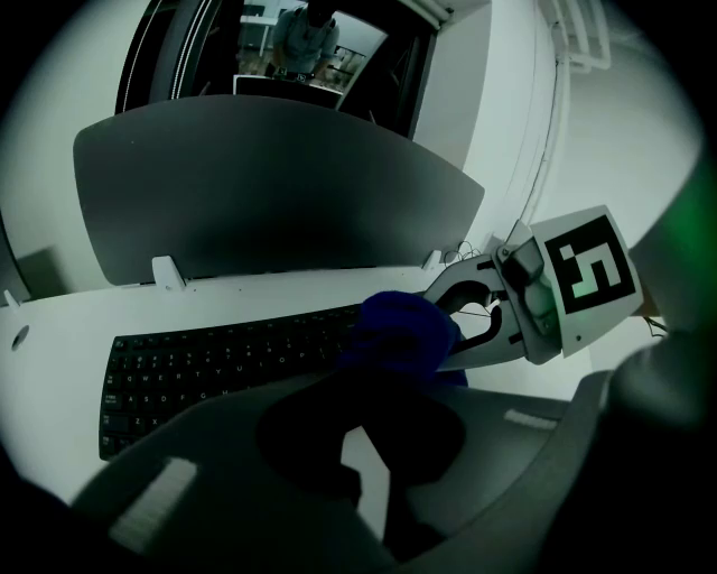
Q: Let me know the depth of the spot at (x=287, y=175). Report lengths in inches.
A: 7.4
Q: Find the distance between the spot at (x=294, y=198) and the camera. Report lengths in inches.
A: 8.3
Q: what's the real distance the spot at (x=466, y=177) to the spot at (x=390, y=176)
Report lengths in inches.
A: 8.7
Q: In terms of depth, which comes first from the camera: the spot at (x=390, y=176) or the spot at (x=466, y=177)?
A: spot at (x=390, y=176)
Q: Need depth of the spot at (x=225, y=283) from the camera. Report lengths in inches.
A: 9.2
Q: Which one is farther, camera-wise: the spot at (x=365, y=154) or the spot at (x=425, y=185)?
A: spot at (x=425, y=185)
